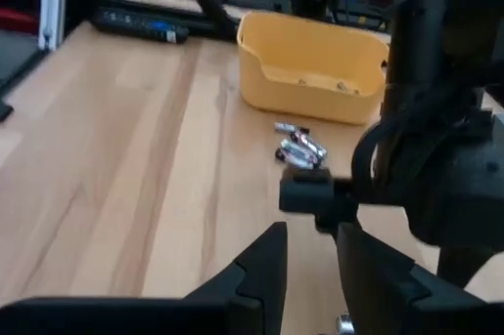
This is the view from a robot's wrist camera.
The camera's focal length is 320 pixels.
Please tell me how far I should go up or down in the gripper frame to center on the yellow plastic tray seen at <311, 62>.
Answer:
5.2 centimeters up
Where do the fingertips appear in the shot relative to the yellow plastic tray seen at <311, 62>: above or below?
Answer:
below
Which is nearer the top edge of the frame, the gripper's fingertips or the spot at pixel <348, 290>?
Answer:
the gripper's fingertips
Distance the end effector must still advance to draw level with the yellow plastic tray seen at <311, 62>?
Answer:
41.4 centimeters
